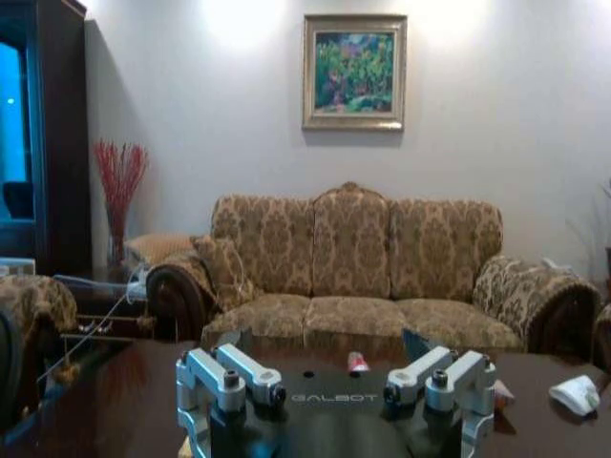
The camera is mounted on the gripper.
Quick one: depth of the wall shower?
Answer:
wall shower not found
what's the gap in depth from pixel column 434, row 303 to the gilt-framed painting seen at column 353, row 72
Answer:
about 0.50m
